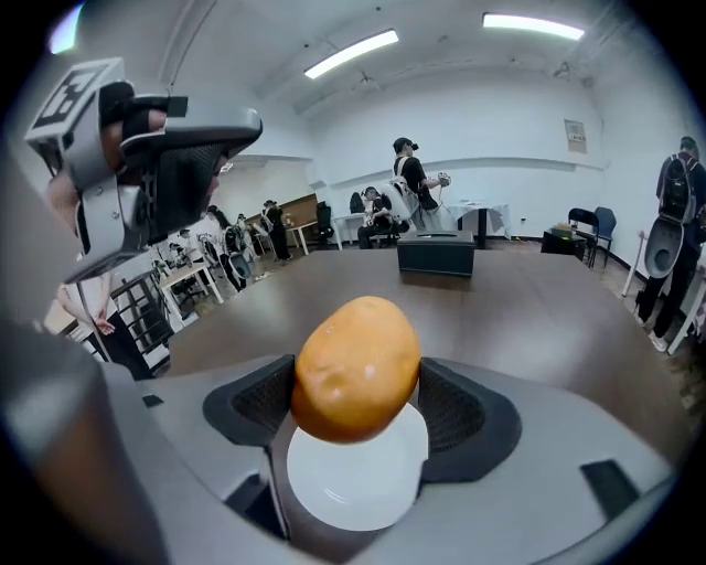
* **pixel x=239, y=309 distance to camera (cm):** 50
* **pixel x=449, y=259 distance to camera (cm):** 41
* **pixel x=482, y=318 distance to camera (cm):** 27
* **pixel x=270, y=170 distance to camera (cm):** 463
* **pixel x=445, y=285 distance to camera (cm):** 40
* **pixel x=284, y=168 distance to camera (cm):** 439
